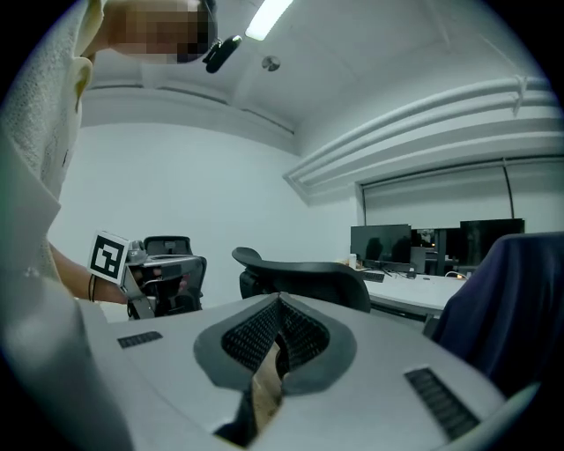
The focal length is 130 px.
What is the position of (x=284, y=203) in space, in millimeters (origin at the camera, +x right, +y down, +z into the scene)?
(27, -324, 1896)

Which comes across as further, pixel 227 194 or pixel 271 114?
pixel 271 114

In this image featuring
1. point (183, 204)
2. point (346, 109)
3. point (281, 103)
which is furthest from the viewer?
point (281, 103)

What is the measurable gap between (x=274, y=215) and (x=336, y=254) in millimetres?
1002

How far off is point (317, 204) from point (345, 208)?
49.6 cm

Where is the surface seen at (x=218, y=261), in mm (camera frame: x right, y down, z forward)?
(-701, 382, 1340)

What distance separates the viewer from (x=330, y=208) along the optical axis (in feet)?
6.086

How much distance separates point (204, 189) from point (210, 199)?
0.401 feet

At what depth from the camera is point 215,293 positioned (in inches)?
51.12

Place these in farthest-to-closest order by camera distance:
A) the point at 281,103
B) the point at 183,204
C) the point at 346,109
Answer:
1. the point at 281,103
2. the point at 346,109
3. the point at 183,204

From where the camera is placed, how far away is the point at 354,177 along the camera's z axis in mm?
1544

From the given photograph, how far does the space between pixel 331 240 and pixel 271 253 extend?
0.860 metres

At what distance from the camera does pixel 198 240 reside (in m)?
1.235

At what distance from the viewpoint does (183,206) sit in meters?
1.161

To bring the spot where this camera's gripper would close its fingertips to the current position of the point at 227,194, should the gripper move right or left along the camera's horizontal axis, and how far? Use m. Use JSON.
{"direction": "left", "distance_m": 0.618}

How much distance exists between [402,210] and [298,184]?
4.958 feet

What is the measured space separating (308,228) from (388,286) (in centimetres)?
143.9

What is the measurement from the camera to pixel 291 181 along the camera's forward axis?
6.595 feet

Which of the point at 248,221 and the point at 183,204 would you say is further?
the point at 248,221

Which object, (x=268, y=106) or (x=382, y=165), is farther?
(x=268, y=106)

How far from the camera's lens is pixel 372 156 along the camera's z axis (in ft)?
4.136

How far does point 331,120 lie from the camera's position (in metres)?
1.618

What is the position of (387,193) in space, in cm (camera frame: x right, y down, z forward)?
(131.0, -41.2, 137.8)

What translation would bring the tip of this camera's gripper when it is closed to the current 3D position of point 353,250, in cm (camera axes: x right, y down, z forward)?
(79.7, 21.7, 124.3)

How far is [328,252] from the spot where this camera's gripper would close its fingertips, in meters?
1.897

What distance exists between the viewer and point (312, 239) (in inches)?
82.62

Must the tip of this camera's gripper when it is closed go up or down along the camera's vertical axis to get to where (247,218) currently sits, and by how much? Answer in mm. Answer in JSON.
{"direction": "up", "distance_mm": 141}
